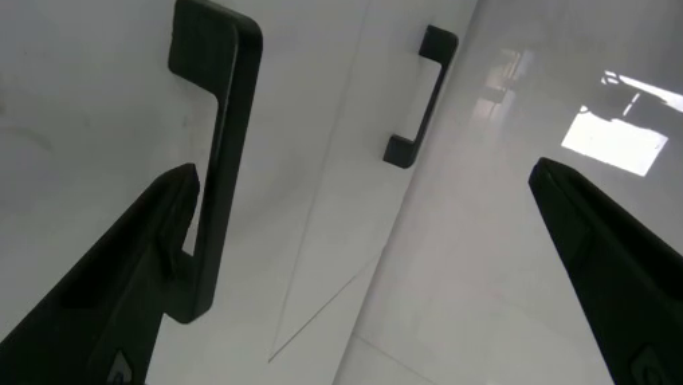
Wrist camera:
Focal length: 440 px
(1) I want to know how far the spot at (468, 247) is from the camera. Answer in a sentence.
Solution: The distance between the camera and the spot at (468, 247) comes out to 0.549 metres.
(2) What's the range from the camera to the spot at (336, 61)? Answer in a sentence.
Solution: The depth of the spot at (336, 61) is 0.233 metres.
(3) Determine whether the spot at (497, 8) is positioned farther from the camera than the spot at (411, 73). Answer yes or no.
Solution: yes
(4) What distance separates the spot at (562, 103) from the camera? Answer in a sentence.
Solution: Judging by eye, the spot at (562, 103) is 0.463 metres from the camera.
